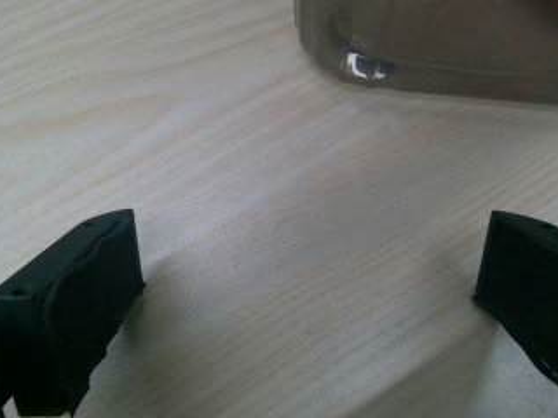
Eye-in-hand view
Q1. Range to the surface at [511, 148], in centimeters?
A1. roughly 12 centimeters

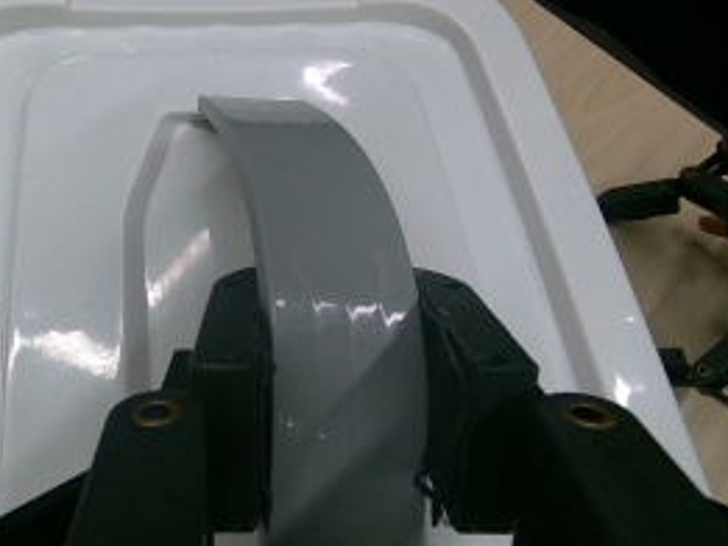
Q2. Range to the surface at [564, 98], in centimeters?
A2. roughly 42 centimeters

